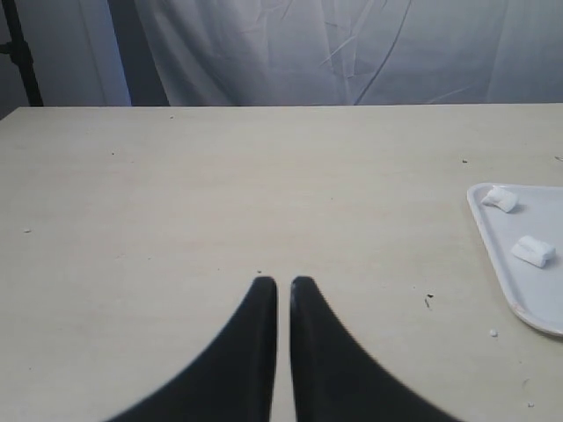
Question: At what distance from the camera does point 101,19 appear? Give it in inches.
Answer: Maybe 34.1 inches.

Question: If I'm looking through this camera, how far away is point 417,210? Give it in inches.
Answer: I'd say 17.5 inches.

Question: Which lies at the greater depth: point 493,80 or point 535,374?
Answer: Farther: point 493,80

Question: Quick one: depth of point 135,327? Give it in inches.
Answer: Its depth is about 12.8 inches.

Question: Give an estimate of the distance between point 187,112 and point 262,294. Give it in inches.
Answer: Somewhere around 23.6 inches.

